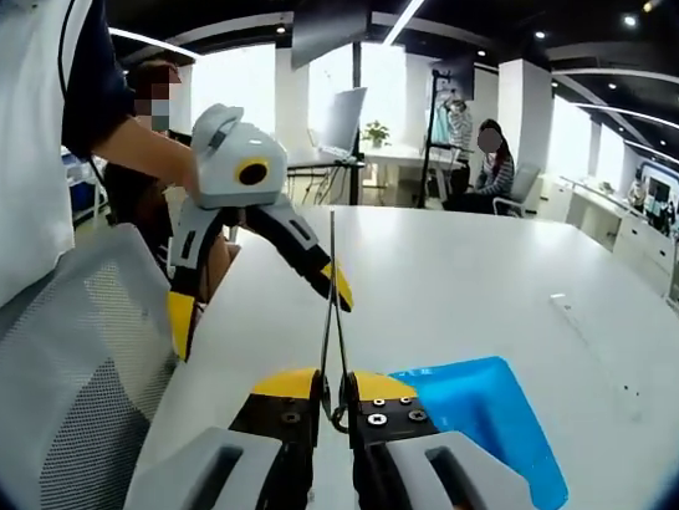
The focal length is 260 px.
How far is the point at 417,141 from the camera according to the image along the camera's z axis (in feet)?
12.345

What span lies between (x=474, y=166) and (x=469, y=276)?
2.338 m

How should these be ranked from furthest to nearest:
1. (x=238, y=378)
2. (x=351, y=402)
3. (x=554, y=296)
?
(x=554, y=296)
(x=238, y=378)
(x=351, y=402)

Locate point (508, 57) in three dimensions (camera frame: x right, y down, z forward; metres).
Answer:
(2.686, -3.107, 2.609)

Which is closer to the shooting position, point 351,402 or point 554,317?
point 351,402

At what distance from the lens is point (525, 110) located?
8.996 feet

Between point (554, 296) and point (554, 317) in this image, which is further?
point (554, 296)

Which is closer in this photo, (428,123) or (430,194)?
(428,123)

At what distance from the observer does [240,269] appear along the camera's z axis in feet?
1.399

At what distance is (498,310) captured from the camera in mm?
345

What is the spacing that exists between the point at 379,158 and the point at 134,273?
2.186m

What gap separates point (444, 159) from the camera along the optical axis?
2034 millimetres

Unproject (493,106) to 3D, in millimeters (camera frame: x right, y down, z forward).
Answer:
(2614, -2507, 3371)

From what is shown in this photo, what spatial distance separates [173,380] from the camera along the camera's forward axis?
8.59 inches

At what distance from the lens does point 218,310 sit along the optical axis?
1.083ft

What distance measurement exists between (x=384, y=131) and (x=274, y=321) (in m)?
3.130

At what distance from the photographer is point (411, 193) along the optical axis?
2817 millimetres

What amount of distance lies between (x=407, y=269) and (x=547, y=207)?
337.3 centimetres

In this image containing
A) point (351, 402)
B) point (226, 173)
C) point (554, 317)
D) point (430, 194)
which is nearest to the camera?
point (351, 402)

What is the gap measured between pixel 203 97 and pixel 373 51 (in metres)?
2.914

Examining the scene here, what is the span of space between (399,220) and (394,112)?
368.6cm

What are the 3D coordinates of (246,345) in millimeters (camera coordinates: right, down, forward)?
(-107, 105, 280)

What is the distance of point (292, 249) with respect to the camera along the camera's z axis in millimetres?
242
